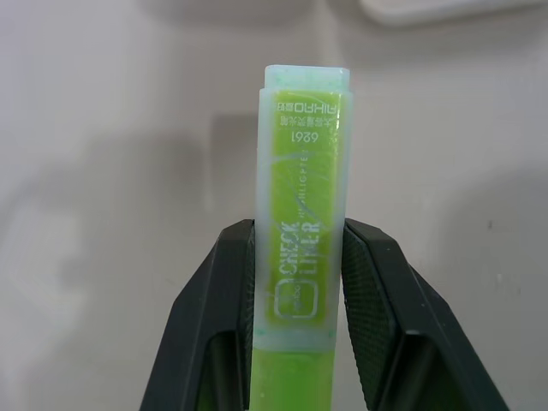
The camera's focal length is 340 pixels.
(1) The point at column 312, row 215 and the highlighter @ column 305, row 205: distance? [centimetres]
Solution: ~0.3 centimeters
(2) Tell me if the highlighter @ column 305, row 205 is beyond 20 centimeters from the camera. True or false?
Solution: False
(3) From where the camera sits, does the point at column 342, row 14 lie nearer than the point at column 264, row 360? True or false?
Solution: False
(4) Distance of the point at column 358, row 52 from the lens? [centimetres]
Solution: Depth: 13.1 centimeters.
